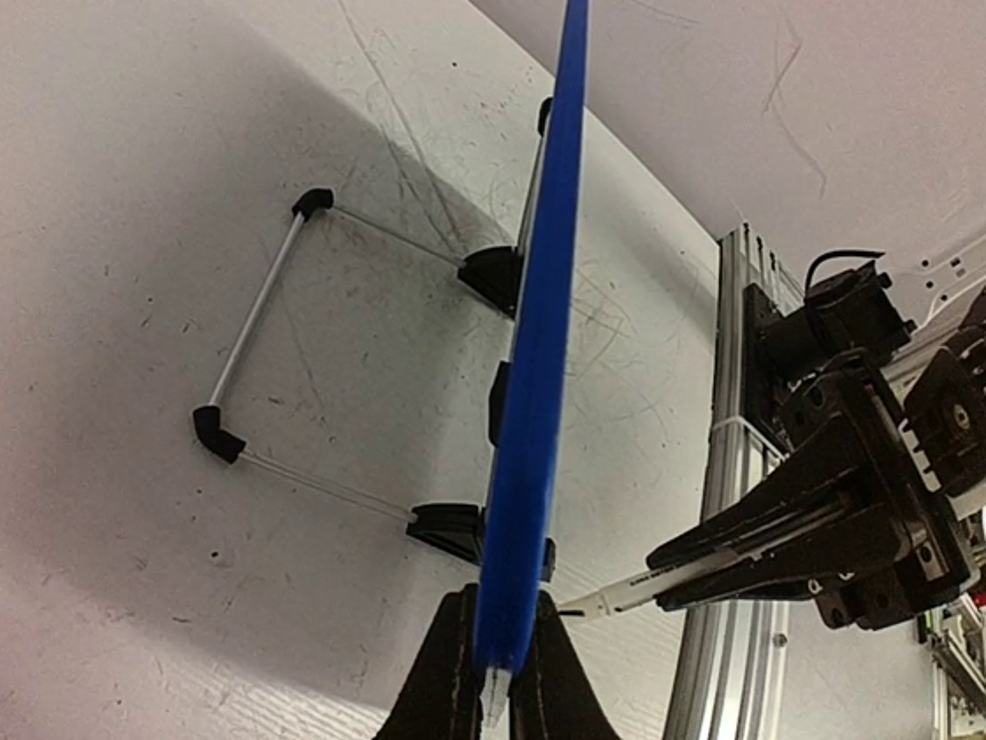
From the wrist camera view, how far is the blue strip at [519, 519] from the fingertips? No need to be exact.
It measures 2 inches.
